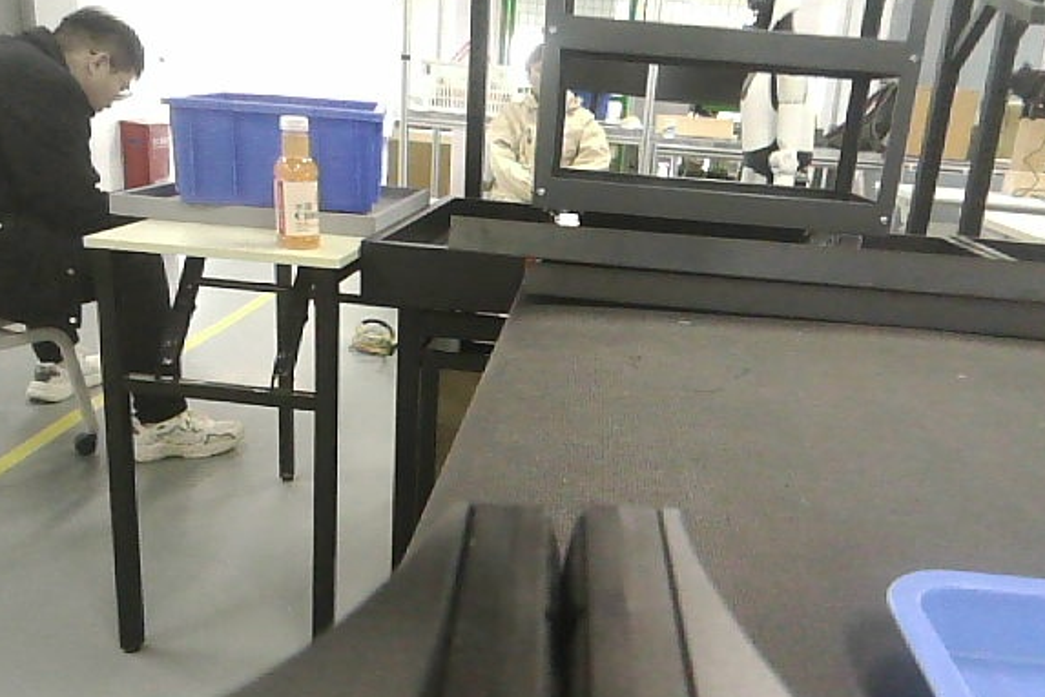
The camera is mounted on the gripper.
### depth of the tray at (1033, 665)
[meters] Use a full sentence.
The tray at (1033, 665) has a depth from the camera of 0.40m.

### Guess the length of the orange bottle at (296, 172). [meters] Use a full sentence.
End to end, the orange bottle at (296, 172) spans about 0.19m.

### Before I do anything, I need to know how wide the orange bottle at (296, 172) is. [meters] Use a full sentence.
The orange bottle at (296, 172) measures 0.06m across.

